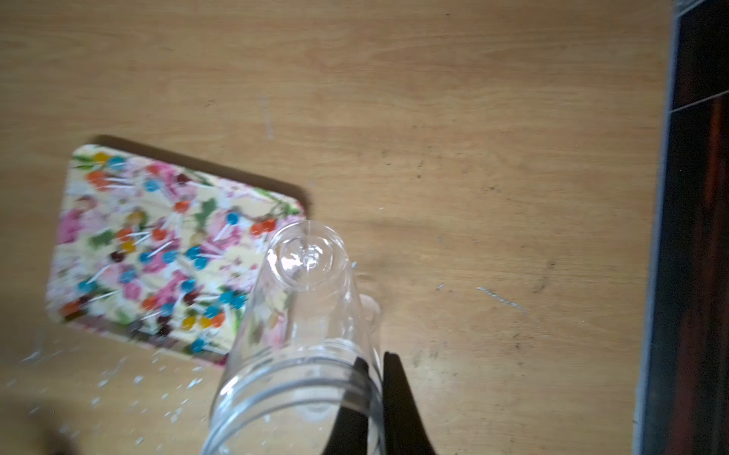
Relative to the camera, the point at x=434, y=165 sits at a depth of 30.9 centimeters.
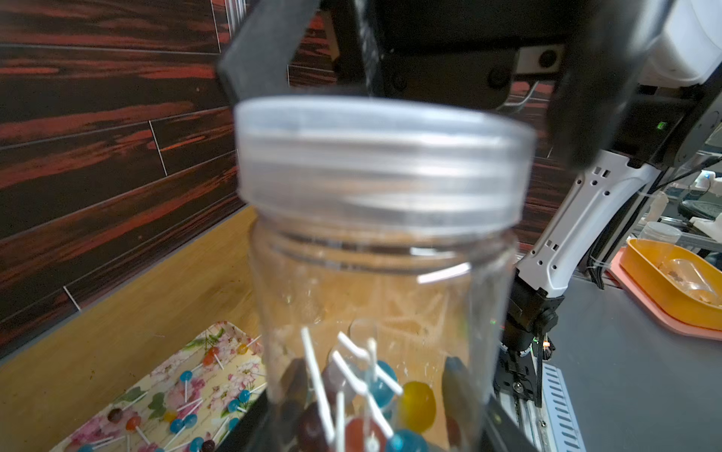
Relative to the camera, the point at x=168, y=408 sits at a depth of 34.0 centimeters.
